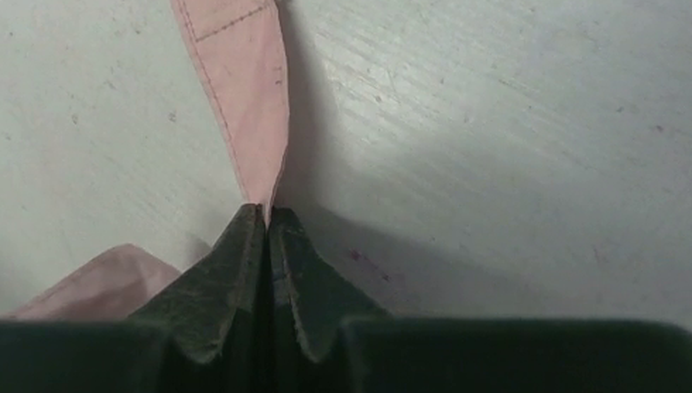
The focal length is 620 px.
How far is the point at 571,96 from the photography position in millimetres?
116

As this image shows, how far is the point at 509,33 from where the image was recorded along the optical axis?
0.12 m

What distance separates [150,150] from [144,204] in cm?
1.7

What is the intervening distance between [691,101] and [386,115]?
5.5 centimetres

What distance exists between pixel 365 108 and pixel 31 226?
0.440 feet

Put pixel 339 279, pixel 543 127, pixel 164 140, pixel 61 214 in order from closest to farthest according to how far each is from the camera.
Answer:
pixel 339 279 < pixel 543 127 < pixel 164 140 < pixel 61 214

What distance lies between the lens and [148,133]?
0.17 m

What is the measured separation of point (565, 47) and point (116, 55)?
116mm

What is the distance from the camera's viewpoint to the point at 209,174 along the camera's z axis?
160 mm

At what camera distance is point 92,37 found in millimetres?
166

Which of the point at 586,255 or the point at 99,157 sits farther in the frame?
the point at 99,157

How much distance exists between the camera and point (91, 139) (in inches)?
6.95

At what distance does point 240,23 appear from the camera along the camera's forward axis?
0.459 ft

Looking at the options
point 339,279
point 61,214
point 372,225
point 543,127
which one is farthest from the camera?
point 61,214

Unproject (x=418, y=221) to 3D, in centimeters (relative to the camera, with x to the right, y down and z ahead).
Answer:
(1.5, 0.5, 13.7)

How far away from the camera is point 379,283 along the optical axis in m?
0.15

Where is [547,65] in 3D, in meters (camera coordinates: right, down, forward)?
(0.037, -0.024, 0.116)

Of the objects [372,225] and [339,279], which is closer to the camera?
[339,279]

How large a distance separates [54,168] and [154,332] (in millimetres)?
176

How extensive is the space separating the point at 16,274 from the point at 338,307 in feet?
0.57

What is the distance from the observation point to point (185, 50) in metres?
0.15

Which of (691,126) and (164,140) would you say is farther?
(164,140)

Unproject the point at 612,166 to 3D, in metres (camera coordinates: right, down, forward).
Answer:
(0.048, -0.006, 0.117)
